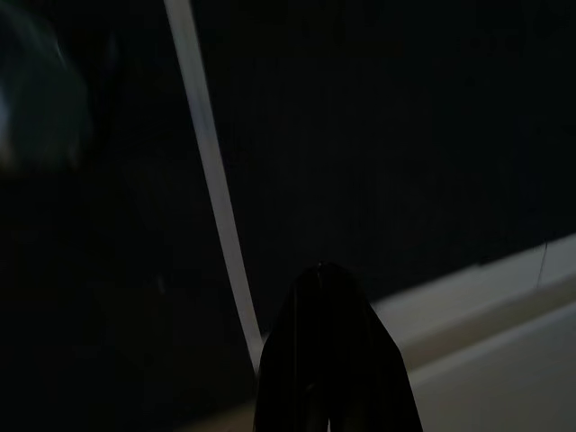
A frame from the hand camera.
- distance from camera to point [310, 413]: 7 cm
